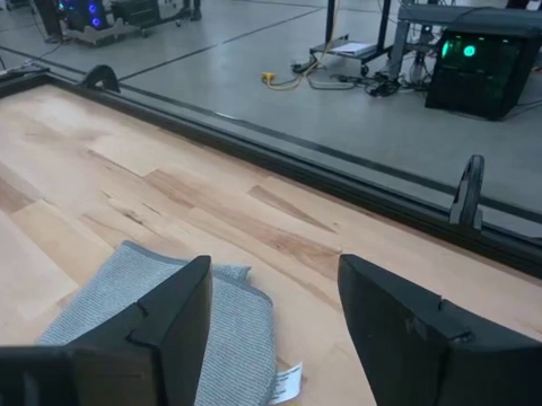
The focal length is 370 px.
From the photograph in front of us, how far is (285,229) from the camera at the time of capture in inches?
13.38

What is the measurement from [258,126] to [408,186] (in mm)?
1038

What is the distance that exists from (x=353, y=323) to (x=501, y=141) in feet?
8.013

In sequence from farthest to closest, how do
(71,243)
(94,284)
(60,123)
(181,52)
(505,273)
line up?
(181,52)
(60,123)
(71,243)
(505,273)
(94,284)

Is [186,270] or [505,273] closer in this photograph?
[186,270]

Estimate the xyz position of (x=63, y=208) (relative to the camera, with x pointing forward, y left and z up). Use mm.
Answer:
(367, 217, -5)

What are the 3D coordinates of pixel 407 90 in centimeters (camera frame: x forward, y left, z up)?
(279.7, -99.6, 82.8)

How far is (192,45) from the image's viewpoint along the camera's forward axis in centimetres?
402.3

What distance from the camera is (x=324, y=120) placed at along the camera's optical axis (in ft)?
8.050

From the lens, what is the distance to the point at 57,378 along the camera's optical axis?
0.113 ft

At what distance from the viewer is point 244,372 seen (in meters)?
0.219

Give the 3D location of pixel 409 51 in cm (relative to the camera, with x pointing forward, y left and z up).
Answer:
(274.0, -99.3, 109.8)

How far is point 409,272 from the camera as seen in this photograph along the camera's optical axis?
0.976 ft

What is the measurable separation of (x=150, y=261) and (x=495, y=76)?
100.96 inches

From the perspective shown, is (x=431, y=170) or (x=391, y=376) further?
(x=431, y=170)

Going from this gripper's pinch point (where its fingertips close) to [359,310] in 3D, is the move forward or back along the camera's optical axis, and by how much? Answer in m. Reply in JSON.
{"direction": "back", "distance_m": 0.017}

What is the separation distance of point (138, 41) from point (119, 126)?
174.53 inches

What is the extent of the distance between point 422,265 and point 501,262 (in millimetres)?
61

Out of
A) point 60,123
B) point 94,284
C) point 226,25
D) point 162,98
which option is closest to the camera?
point 94,284

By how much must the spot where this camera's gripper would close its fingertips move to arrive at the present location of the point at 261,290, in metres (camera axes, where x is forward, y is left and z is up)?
(0.173, 0.009, -0.048)

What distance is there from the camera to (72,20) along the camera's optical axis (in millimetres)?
4145

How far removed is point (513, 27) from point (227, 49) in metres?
2.550

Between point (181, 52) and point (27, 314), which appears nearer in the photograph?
point (27, 314)

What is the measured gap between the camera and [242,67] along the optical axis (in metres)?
3.371

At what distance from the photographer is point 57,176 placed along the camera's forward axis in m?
0.415

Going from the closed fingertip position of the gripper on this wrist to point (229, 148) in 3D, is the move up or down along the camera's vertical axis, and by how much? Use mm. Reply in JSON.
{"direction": "up", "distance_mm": 86}

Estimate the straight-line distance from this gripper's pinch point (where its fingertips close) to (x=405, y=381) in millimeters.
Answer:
47
